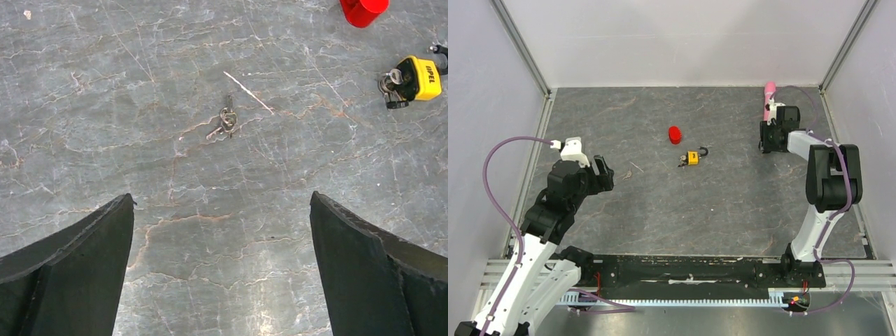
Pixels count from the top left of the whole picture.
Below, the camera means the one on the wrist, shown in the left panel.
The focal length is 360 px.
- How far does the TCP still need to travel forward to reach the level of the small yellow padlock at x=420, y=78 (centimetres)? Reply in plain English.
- Ignoring sideways offset, the small yellow padlock at x=420, y=78 is ahead of the fingertips along the approach axis by 23.5 centimetres.
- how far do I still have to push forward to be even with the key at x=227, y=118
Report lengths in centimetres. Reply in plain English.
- The approach-axis offset between the TCP and the key at x=227, y=118 is 18.2 centimetres.
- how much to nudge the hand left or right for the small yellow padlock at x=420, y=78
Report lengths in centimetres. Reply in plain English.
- Compared with the fingertips, the small yellow padlock at x=420, y=78 sits off to the side by 21.5 centimetres to the right.
